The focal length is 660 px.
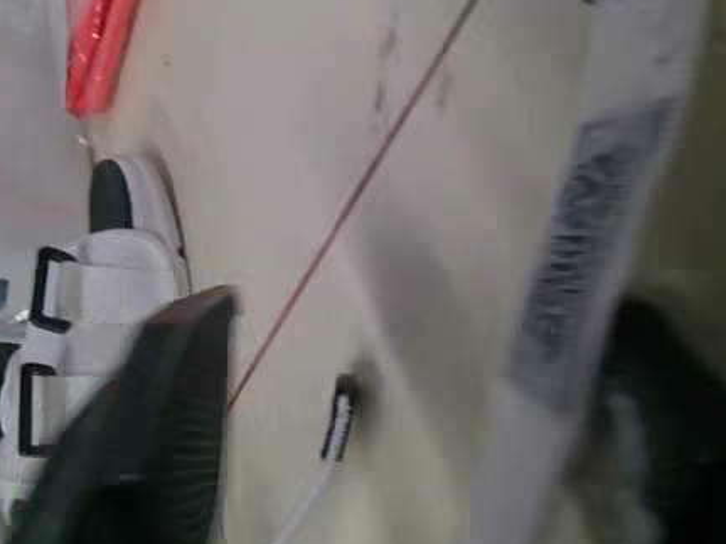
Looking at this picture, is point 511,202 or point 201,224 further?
point 201,224

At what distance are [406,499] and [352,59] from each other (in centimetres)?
9.4

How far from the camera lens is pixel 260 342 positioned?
0.625 ft

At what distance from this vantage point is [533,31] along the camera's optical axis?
4.02 inches

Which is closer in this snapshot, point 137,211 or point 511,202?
point 511,202

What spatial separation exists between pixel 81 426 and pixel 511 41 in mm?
85

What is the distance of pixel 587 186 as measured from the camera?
0.080 m

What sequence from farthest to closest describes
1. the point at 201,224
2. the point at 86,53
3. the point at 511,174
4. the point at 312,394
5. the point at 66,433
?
the point at 86,53 → the point at 201,224 → the point at 312,394 → the point at 511,174 → the point at 66,433

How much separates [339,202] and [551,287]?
8.0 cm

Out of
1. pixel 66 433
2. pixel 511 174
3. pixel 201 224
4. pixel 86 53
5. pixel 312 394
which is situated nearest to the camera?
pixel 66 433

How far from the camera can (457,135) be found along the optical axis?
0.118 m

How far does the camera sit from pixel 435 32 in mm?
122

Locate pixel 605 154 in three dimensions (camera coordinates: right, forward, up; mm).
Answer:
(29, 79, 14)

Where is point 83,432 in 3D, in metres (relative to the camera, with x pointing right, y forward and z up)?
(-0.030, 0.070, -0.017)

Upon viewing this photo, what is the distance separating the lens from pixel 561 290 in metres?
0.079

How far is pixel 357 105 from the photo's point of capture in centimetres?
14.4

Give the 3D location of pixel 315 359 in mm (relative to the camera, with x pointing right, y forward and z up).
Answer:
(-12, 164, -22)

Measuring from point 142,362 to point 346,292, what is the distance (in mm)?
77

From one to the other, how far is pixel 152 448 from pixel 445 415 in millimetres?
67

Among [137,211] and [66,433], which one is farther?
[137,211]

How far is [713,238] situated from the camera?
0.261 feet

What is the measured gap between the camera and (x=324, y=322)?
0.523ft

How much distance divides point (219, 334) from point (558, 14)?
69mm
